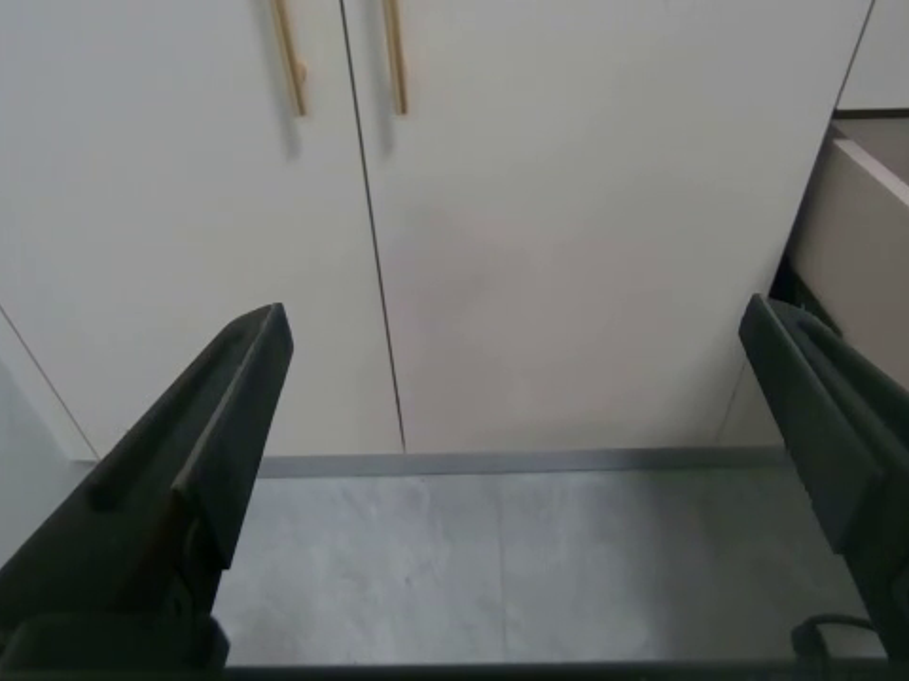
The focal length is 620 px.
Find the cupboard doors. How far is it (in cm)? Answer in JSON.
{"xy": [436, 209], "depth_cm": 55.3}
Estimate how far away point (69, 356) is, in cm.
65.6
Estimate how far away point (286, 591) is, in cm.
74.4
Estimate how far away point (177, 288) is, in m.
0.603
